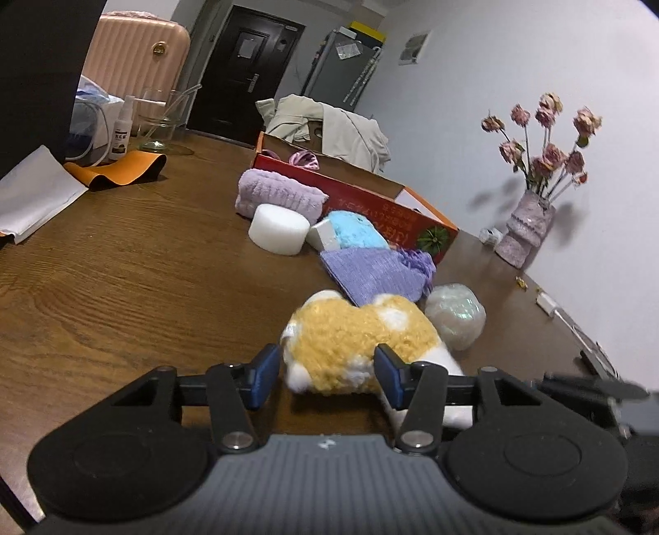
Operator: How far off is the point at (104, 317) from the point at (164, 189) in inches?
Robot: 8.9 in
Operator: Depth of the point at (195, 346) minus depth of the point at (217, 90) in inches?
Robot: -143.2 in
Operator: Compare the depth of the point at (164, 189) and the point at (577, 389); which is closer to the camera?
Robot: the point at (577, 389)
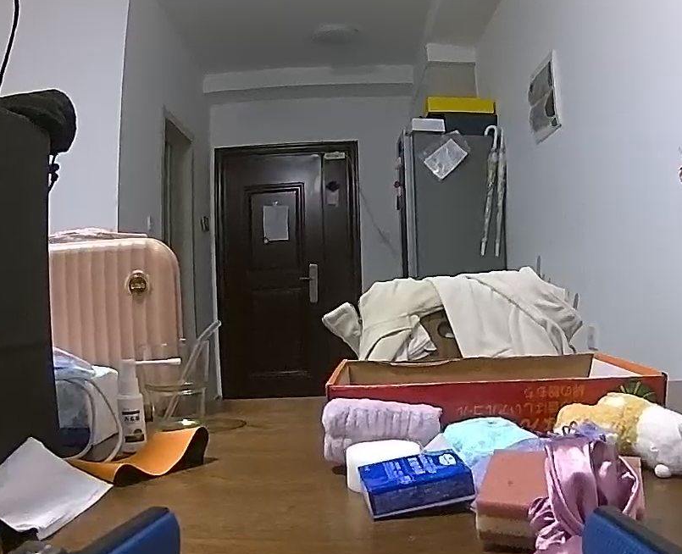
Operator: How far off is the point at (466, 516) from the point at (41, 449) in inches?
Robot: 13.9 in
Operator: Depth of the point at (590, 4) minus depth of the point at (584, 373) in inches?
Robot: 49.3 in
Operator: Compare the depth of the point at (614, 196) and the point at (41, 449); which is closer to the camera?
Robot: the point at (41, 449)
